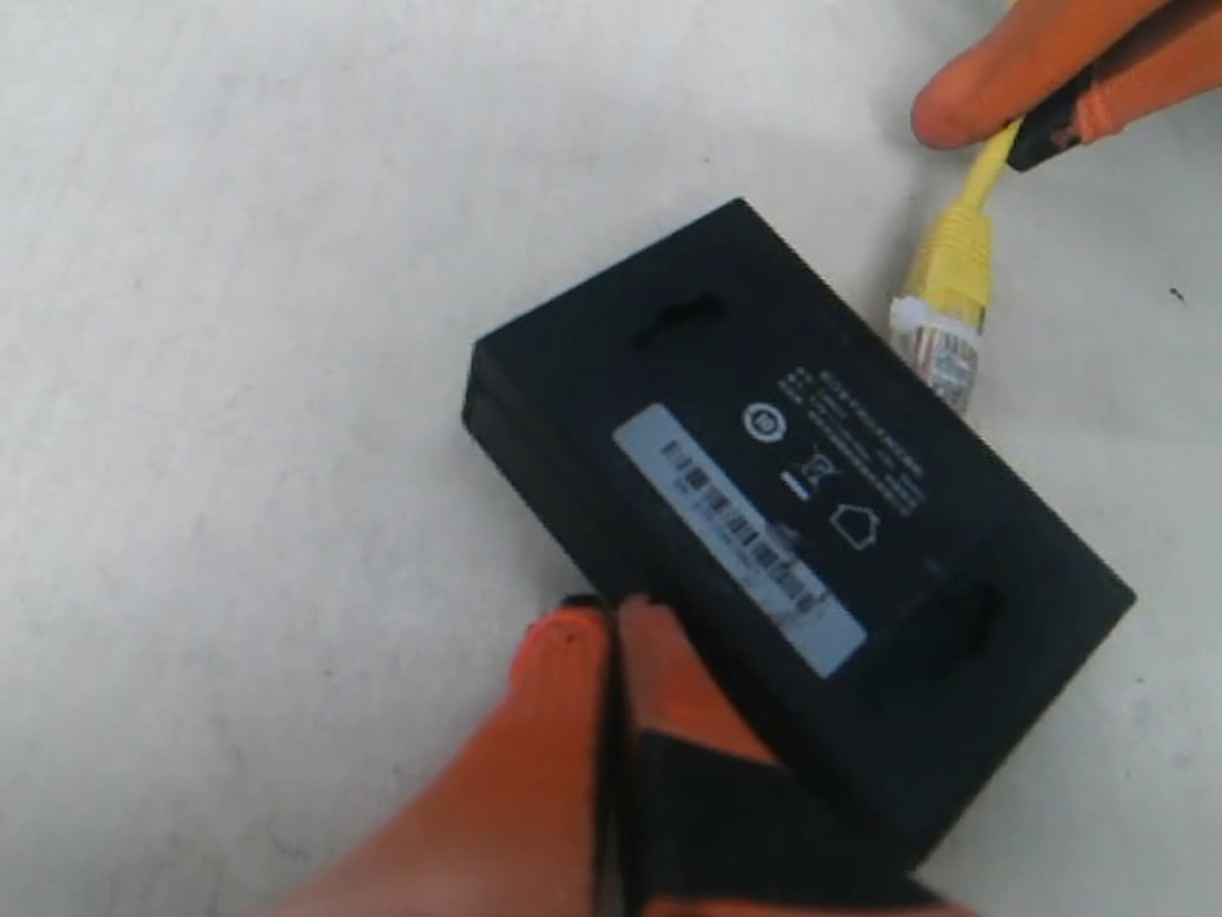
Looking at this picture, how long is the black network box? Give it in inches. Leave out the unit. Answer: 3.0
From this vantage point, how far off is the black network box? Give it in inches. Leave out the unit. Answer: 4.7
